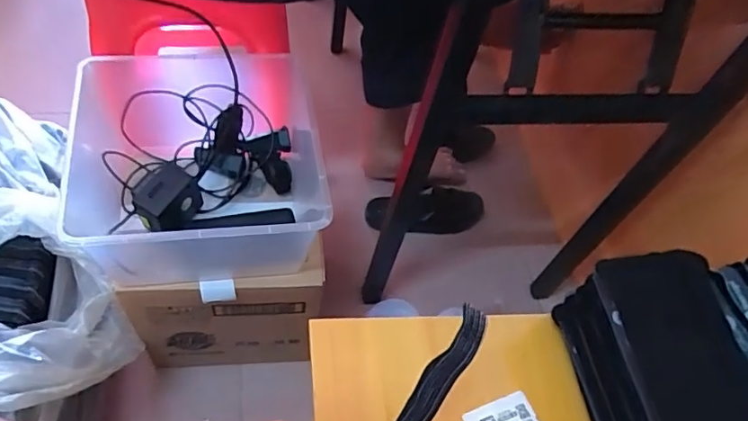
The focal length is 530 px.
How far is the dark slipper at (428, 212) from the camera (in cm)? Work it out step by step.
Edge pixels: (365, 210), (484, 210)
Physical span parallel to the image plane ~ 25.7 cm
Span in the image = 484 - 365 = 119 px
Depth = focal length * physical span / span in the image = 530 * 25.7 / 119 = 114.5 cm
